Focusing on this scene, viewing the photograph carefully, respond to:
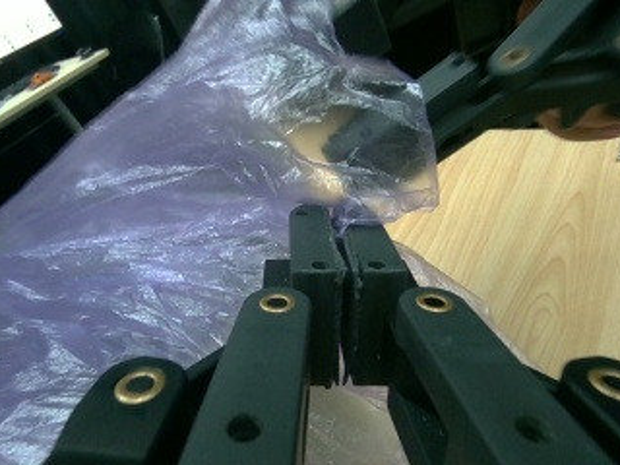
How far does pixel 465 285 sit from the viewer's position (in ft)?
1.125

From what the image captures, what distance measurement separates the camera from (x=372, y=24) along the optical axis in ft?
0.430

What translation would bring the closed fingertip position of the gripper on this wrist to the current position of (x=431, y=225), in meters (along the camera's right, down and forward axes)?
(0.110, -0.014, 0.294)

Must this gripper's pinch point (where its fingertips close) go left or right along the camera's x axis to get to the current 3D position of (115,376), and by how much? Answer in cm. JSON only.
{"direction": "left", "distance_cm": 3.3}

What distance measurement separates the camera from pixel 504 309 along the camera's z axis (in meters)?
0.318

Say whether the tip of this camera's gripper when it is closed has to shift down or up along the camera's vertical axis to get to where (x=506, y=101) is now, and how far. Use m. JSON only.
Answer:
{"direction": "up", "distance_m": 0.039}

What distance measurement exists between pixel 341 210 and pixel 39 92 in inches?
65.66

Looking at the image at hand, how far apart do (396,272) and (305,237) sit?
0.022 meters

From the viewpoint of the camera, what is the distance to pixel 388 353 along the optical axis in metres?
0.084

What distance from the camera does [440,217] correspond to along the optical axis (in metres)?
0.412

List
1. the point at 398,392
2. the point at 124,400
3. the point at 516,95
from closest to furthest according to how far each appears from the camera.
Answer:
the point at 124,400, the point at 398,392, the point at 516,95

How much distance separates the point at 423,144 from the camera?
9.5 cm

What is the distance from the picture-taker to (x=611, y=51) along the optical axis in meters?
0.089

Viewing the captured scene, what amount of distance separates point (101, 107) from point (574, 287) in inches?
89.22

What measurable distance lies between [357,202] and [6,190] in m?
2.160

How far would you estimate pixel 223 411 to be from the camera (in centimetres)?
5.1

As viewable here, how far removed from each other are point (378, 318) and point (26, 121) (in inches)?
85.95

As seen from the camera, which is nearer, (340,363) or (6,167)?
(340,363)

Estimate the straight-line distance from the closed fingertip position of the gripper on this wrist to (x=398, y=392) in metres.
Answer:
0.044

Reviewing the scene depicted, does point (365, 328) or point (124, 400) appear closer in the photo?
point (124, 400)

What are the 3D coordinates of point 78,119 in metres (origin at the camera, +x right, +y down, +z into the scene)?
(-1.122, -0.549, 1.991)

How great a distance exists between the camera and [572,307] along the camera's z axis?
30.0cm

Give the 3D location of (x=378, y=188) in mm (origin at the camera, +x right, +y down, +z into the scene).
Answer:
(17, -11, 103)

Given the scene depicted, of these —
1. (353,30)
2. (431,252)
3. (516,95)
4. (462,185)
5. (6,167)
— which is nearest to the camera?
(516,95)

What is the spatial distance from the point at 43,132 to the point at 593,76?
2.224m

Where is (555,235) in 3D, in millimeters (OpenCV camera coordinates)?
(200, 2, 348)
